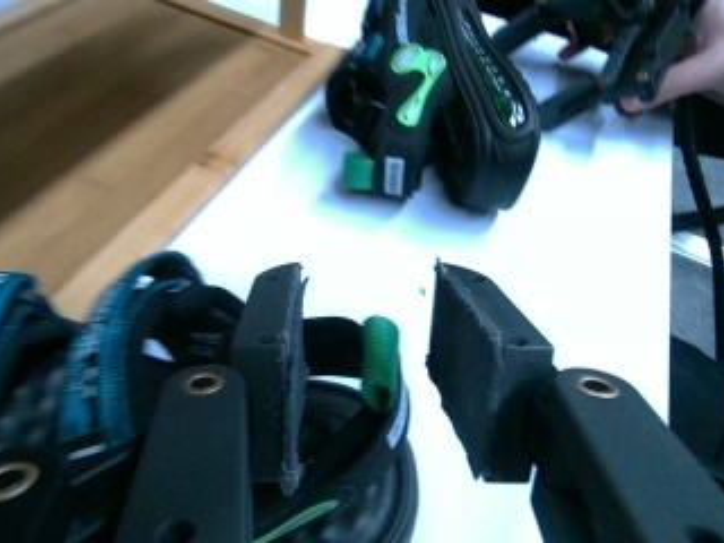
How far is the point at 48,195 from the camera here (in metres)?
0.24

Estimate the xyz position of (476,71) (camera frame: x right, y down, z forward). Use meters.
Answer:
(0.059, -0.105, 0.262)

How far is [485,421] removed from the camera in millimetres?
81

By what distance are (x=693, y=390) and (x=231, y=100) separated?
38.3 centimetres

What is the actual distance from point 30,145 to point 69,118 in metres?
0.03

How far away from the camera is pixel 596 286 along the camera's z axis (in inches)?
11.00

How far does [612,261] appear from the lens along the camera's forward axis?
0.29m

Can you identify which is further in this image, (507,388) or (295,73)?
(295,73)

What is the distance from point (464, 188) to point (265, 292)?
207 millimetres

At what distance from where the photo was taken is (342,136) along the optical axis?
32.0 cm

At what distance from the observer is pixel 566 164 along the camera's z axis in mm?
346

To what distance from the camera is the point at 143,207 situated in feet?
0.81

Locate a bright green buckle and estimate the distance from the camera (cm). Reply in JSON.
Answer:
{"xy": [412, 107], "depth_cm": 25.7}

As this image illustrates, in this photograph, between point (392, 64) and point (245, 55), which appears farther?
point (245, 55)

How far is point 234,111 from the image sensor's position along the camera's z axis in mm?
310

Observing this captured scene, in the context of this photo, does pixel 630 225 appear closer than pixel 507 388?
No

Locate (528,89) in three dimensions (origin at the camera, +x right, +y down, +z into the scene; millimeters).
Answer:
(85, -94, 259)

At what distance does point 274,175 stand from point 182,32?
0.533ft
